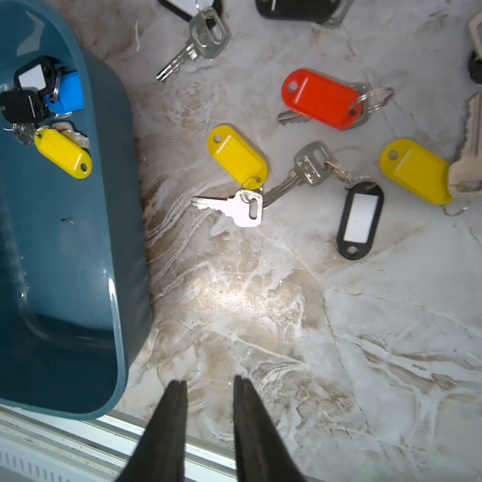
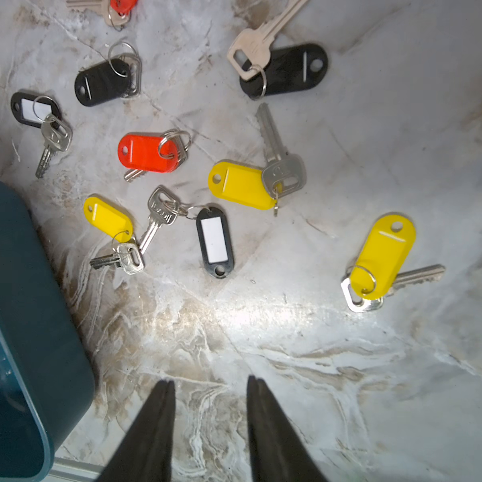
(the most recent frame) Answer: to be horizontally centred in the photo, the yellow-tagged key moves left.
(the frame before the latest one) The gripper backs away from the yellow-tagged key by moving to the left.
